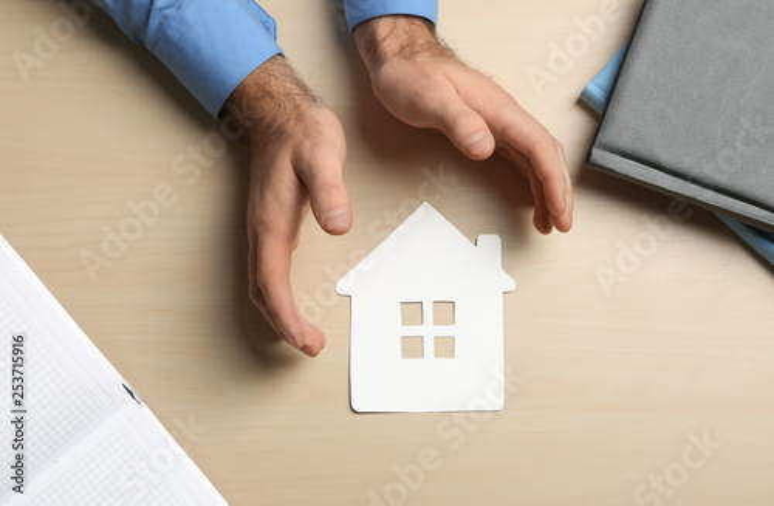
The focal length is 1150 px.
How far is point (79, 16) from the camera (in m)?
0.768
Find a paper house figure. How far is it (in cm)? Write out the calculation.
Location: (428, 321)
Endpoints: (418, 410), (437, 212)
Size in the image = √((437 - 418)² + (410 - 212)²) = 199 px
Real size ≈ 12.8 cm
Depth = focal length × real size / size in the image = 1150 × 12.8 / 199 = 74.0 cm
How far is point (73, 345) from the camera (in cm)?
73.6
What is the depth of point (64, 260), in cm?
74.5
